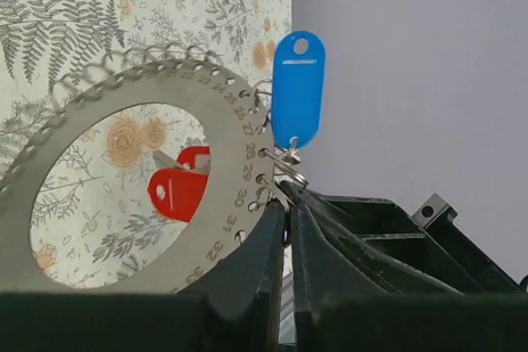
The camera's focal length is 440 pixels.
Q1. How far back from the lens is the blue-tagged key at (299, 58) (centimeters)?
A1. Estimated at 17.0 cm.

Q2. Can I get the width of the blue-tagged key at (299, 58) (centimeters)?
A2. About 2.0 cm across.

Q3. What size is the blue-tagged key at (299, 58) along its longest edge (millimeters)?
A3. I make the blue-tagged key at (299, 58) about 42 mm.

